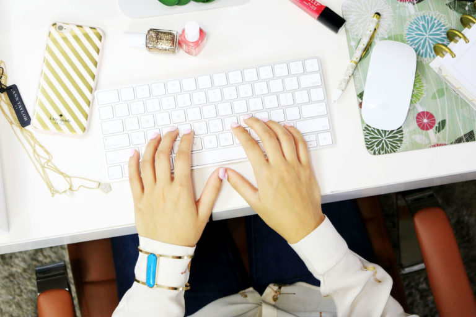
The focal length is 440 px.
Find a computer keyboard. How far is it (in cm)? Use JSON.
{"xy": [214, 111], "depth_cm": 53.8}
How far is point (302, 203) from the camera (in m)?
0.537
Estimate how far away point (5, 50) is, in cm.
55.4
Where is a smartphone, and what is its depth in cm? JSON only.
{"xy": [68, 79], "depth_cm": 54.5}
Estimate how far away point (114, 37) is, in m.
0.556
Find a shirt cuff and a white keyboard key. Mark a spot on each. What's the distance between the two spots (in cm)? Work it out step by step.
Shirt cuff: pixel (164, 264), depth ≈ 53.3 cm
White keyboard key: pixel (217, 156), depth ≈ 53.7 cm
Difference across the image ≈ 14.7 cm
Depth difference = 53.7 - 53.3 = 0.4 cm
Distance = √(difference across the image² + depth difference²) = √(14.7² + 0.4²) = 14.7 cm
